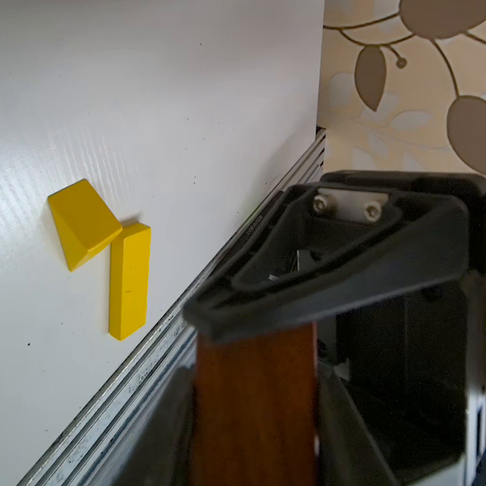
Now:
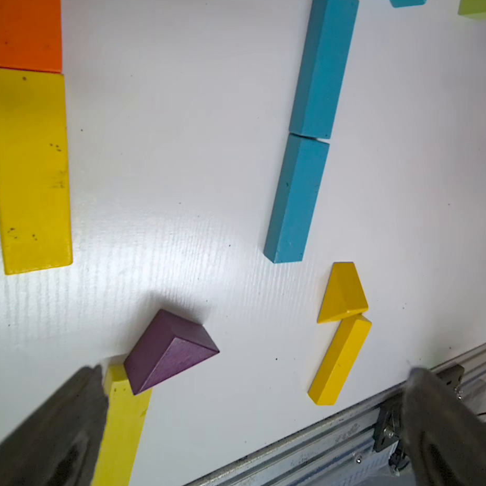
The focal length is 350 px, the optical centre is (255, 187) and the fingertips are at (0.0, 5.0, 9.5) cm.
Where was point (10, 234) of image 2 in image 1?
out of view
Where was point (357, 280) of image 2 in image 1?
[96, 198]
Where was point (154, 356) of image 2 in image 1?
out of view
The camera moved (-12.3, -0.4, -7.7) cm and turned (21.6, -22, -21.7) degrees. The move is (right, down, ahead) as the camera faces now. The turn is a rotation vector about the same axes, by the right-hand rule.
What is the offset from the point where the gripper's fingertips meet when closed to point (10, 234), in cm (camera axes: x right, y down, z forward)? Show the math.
Match in image 1: out of view, so can't triangulate
Depth by eye ≈ 16.4 cm
Right of the camera ≈ -11.5 cm
Down from the camera ≈ 2.0 cm
Offset = (right, down, depth) − fingertips = (-11.5, 2.0, 16.4) − (0.0, 5.0, 9.5) = (-11.5, -3.0, 6.9) cm
Between the fingers? no
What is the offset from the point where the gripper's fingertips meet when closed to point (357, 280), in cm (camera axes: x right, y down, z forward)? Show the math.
Match in image 1: (96, 198)
Lens distortion: small
Corrected for the turn = (96, 198) rotated by (-21.6, 22, 21.7) degrees = (216, 294)
Parallax in x = 216 − 357 = -141 px
Pixels from centre = 216 − 255 = -39 px
Depth = (focal length × move right − pixels from centre × move ahead) / parallax = (350 × (-12.3) − (-39) × (-7.7)) / (-141) = (-4305 − 300.3) / (-141) = -4605.3 / (-141) = 32.7 cm
Right of the camera ≈ 9.5 cm
Down from the camera ≈ 8.1 cm
Offset = (right, down, depth) − fingertips = (9.5, 8.1, 32.7) − (0.0, 5.0, 9.5) = (9.5, 3.1, 23.2) cm
Between the fingers? no
